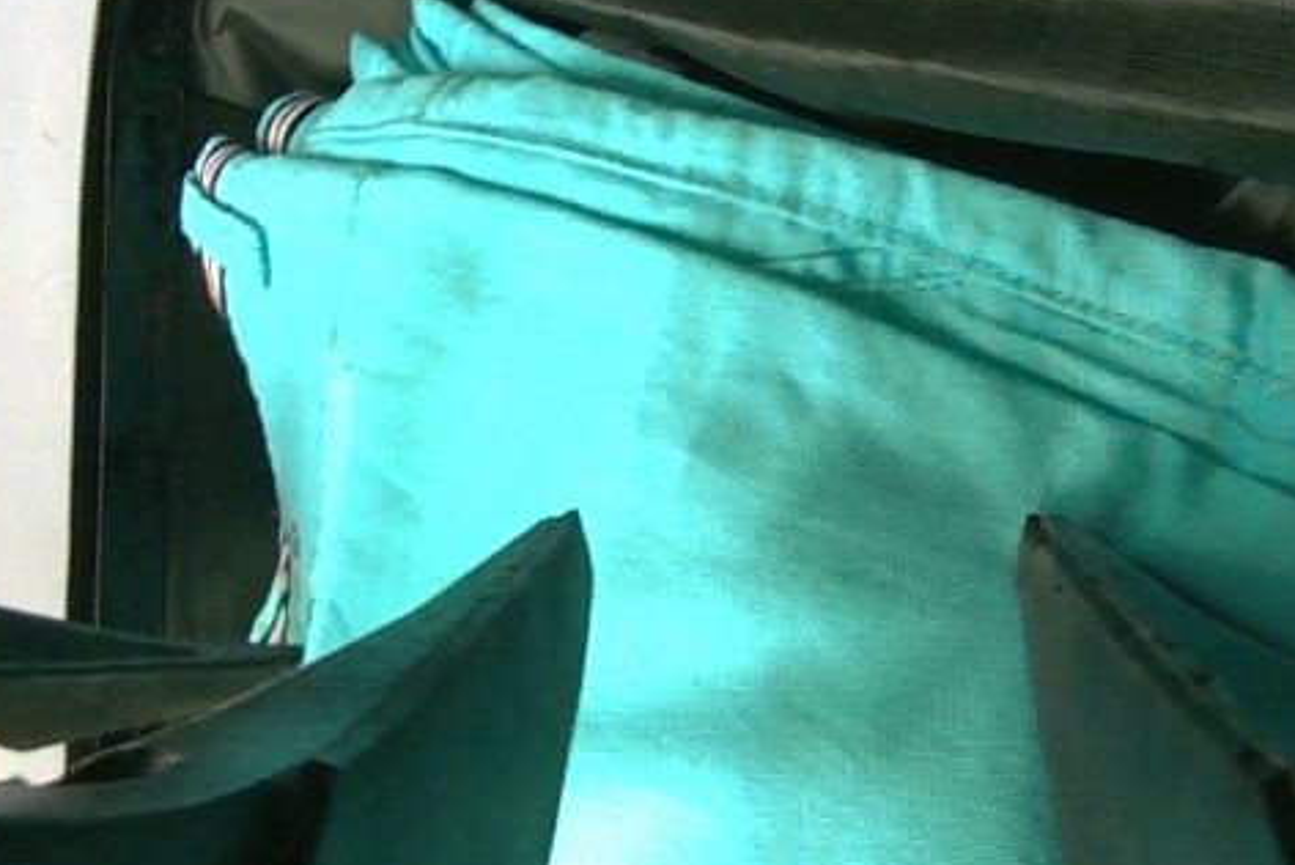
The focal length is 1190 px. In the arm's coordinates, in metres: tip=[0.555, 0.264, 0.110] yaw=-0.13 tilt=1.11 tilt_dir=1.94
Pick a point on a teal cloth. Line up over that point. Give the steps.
Teal cloth: at (604, 297)
Spot straight below the gripper: (801, 538)
Offset right in the image ≈ -0.034 m
Offset up in the image ≈ 0.033 m
Image right, in the arm's axes = (cos(yaw), sin(yaw)) = (cos(-0.13), sin(-0.13)) = (0.992, -0.130)
Image up, in the arm's axes = (-sin(yaw), cos(yaw)) = (0.130, 0.992)
Move = offset right × image right + offset up × image up = -0.034 × (0.992, -0.130) + 0.033 × (0.130, 0.992) = (-0.029, 0.037) m
Target = tip + move = (0.555, 0.264) + (-0.029, 0.037) = (0.526, 0.301) m
Distance to move = √((-0.029)² + 0.037²) = 0.047 m
Already lined up (within 0.02 m)? 0.047 ≥ 0.02, so no
